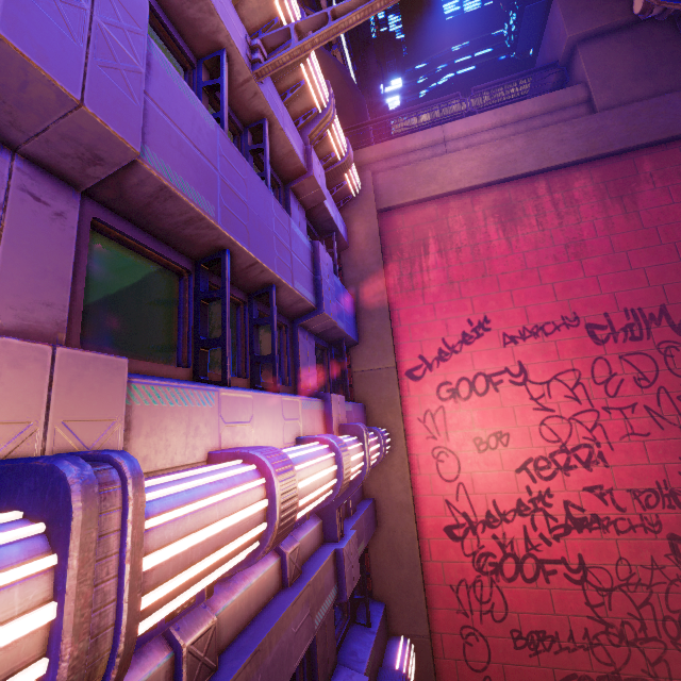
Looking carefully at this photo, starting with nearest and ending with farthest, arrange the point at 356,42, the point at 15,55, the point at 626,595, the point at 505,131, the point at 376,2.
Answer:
the point at 15,55, the point at 376,2, the point at 626,595, the point at 505,131, the point at 356,42

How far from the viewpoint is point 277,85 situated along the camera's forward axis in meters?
6.77

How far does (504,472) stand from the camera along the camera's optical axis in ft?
27.1

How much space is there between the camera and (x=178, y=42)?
4293mm

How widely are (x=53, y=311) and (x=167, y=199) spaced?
1.37 m

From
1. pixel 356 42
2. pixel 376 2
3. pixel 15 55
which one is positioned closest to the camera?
pixel 15 55

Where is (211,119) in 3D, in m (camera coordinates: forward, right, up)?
(3.75, -1.42, 2.43)

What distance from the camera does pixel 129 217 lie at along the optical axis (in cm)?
308

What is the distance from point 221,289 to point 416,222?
791 centimetres

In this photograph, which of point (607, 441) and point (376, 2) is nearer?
point (376, 2)

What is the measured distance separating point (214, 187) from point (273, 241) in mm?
1373

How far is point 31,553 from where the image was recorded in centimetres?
119

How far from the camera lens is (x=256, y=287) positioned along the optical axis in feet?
16.3

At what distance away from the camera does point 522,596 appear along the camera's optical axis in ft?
25.2

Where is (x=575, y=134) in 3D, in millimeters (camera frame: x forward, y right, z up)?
(9203, 6342, 5565)

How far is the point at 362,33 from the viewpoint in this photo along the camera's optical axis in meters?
28.3

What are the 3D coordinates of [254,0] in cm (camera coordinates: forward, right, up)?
(547, -138, 546)

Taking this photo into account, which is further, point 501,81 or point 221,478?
point 501,81

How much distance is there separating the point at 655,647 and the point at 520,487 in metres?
3.64

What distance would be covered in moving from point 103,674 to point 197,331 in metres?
2.87

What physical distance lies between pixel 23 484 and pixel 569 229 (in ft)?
36.4

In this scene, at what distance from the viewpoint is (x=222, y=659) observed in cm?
302

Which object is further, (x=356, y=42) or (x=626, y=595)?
(x=356, y=42)
